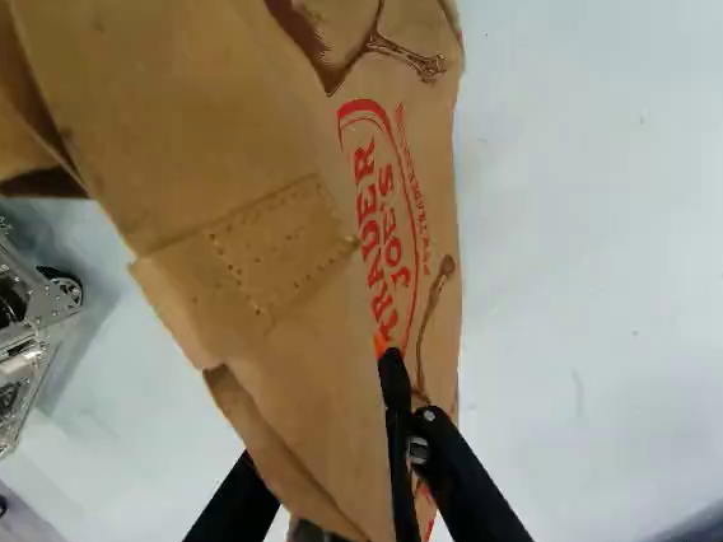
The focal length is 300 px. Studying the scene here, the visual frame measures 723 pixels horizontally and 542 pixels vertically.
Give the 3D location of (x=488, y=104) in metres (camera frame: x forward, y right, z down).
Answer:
(0.319, 0.129, -0.168)

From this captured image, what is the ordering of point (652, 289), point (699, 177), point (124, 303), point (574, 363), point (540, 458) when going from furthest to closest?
point (124, 303)
point (540, 458)
point (574, 363)
point (652, 289)
point (699, 177)

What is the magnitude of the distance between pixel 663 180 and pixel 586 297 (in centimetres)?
13.8

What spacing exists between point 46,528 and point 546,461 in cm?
147.8

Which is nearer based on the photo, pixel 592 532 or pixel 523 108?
pixel 523 108

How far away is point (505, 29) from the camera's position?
0.977 feet

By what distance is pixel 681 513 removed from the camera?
41.2 cm

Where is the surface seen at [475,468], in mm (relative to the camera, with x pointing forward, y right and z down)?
(100, 39, 67)

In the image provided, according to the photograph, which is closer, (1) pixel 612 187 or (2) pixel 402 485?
(2) pixel 402 485

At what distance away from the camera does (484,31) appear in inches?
11.86

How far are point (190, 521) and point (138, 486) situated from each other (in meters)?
0.147

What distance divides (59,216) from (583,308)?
758 millimetres

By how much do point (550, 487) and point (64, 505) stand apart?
1233 mm

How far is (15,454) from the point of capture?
29.43 inches

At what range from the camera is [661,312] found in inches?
13.51

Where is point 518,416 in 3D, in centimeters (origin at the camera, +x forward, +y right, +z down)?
(41.7, 22.1, 20.6)

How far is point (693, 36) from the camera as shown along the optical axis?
270 mm

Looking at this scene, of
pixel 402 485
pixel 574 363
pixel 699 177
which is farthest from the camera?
pixel 574 363

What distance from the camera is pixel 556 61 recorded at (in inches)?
11.71

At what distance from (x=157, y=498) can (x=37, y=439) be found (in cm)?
34.7

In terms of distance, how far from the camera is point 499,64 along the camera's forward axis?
1.006 ft

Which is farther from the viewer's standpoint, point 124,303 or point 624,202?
point 124,303

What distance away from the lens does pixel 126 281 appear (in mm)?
481
